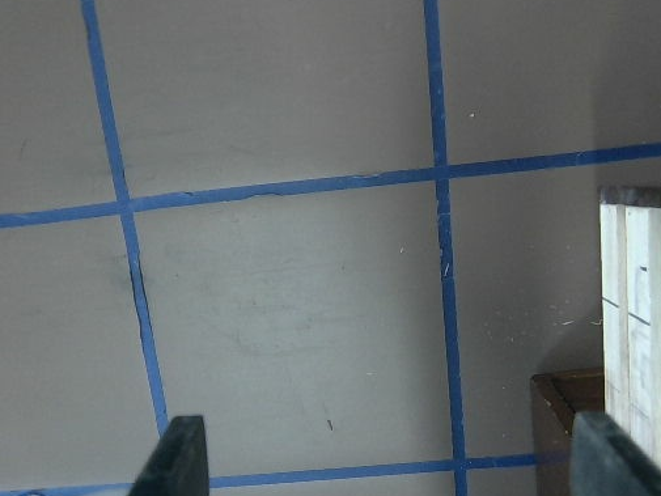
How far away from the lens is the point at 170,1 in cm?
44.0

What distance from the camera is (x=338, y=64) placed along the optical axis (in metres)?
0.440

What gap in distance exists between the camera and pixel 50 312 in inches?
19.25

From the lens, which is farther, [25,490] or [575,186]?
[25,490]

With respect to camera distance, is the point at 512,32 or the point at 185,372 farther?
the point at 185,372

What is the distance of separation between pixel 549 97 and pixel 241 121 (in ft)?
0.725

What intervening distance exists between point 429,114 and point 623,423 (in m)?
0.240

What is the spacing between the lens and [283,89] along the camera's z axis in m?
0.446

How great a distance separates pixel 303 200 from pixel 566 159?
19.4 centimetres

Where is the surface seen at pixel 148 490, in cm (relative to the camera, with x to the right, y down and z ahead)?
(-3.3, 4.4, 11.0)

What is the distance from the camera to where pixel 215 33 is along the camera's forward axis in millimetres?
442

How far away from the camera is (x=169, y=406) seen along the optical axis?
49.7cm

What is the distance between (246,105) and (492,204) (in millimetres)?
194

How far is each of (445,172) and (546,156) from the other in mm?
73

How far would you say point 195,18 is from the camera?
0.441 m

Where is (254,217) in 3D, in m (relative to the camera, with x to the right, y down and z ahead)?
(-0.057, -0.023, 0.464)

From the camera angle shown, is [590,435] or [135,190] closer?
[590,435]

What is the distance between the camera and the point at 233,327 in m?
0.481

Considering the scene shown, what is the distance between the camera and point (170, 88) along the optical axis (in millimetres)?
451

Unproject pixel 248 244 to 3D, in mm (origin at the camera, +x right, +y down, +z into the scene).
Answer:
(-63, -3, 468)

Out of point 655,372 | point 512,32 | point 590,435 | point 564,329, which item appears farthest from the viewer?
point 564,329

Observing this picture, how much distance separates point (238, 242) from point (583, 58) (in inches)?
11.05

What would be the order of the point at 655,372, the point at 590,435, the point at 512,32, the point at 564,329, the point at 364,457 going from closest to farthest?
the point at 590,435
the point at 655,372
the point at 512,32
the point at 564,329
the point at 364,457
